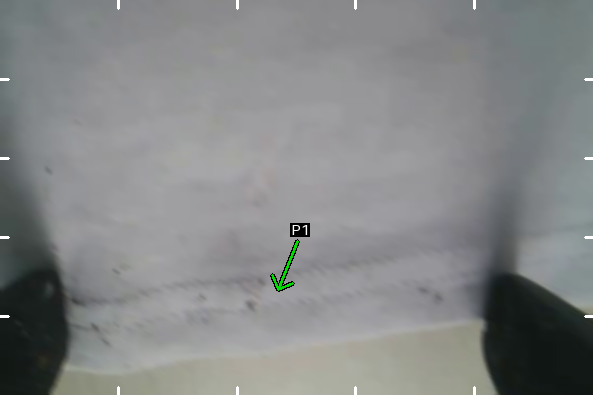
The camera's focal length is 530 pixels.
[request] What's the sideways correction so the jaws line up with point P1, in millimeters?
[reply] Right by 1 millimetre
